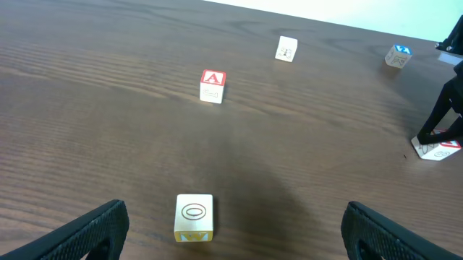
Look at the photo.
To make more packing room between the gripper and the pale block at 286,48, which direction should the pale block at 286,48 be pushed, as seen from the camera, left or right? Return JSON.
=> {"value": "right"}
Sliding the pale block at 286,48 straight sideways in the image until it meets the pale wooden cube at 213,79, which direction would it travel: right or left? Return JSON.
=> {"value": "left"}
